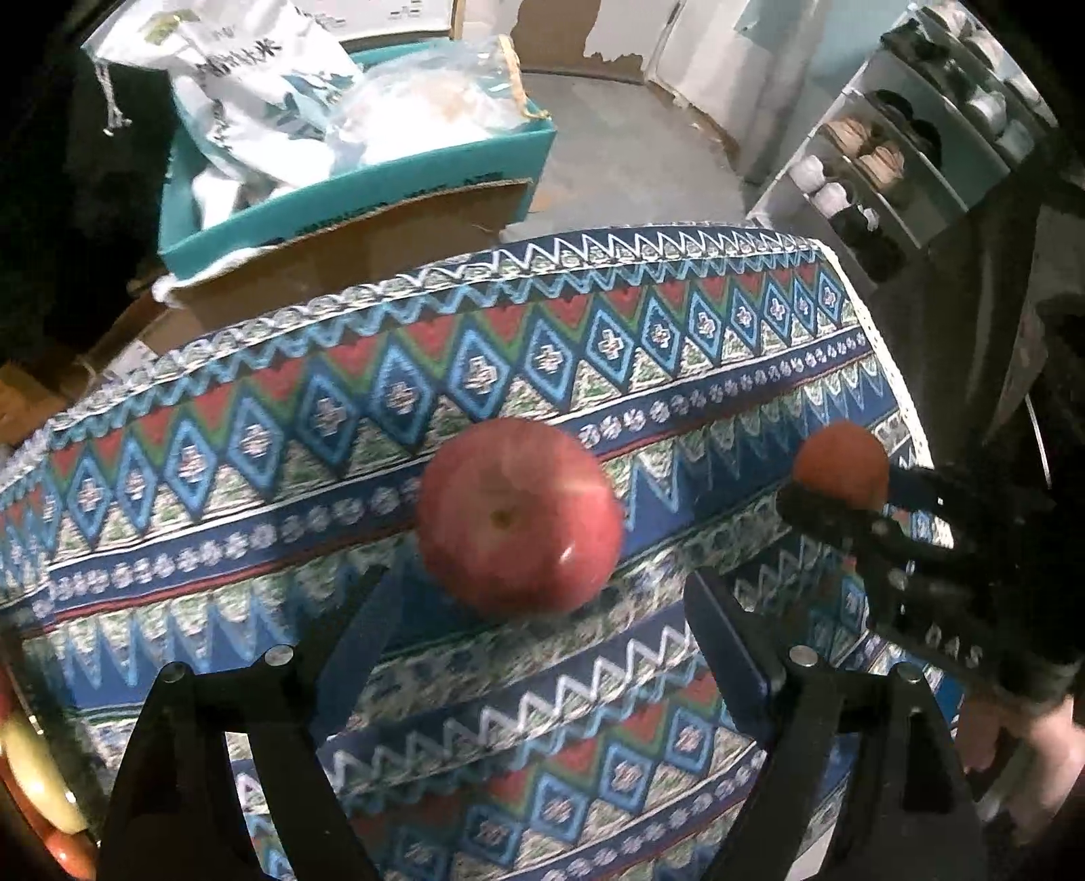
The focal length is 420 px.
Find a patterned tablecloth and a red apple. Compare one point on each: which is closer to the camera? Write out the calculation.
Patterned tablecloth: at (610, 353), depth ~ 21.1 cm
Red apple: at (518, 514), depth ~ 12.4 cm
Compare the depths: 12.4 < 21.1
Answer: red apple
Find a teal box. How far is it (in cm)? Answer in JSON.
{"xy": [353, 182], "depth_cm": 23.8}
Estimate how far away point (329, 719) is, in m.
0.06
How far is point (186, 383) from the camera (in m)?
0.14
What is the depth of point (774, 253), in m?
0.25
